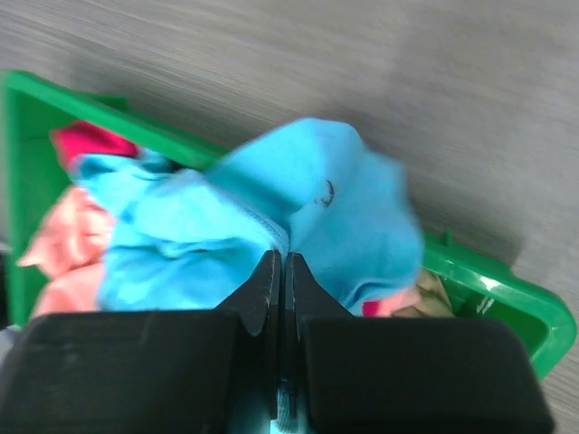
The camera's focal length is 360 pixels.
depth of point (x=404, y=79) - 20.4 cm.
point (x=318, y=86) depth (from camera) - 22.3 cm.
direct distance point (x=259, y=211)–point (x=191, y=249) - 6.4 cm.
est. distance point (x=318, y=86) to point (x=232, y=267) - 12.4 cm.
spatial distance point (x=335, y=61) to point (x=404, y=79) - 4.3 cm.
